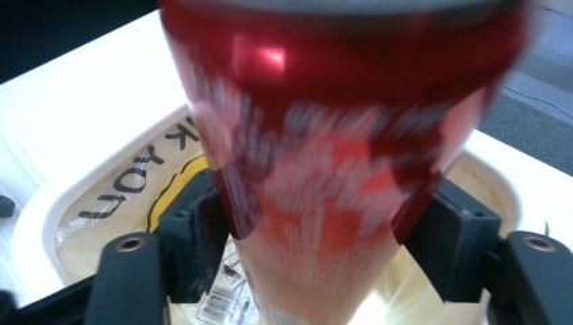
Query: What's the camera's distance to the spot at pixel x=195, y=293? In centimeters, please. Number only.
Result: 7.2
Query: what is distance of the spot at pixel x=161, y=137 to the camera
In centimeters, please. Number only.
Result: 14.1
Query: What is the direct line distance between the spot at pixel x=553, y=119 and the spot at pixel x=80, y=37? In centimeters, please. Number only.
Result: 165.1
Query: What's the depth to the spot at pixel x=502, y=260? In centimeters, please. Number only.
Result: 6.5
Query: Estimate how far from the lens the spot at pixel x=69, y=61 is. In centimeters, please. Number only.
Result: 38.2
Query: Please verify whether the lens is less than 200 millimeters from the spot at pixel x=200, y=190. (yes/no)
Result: yes
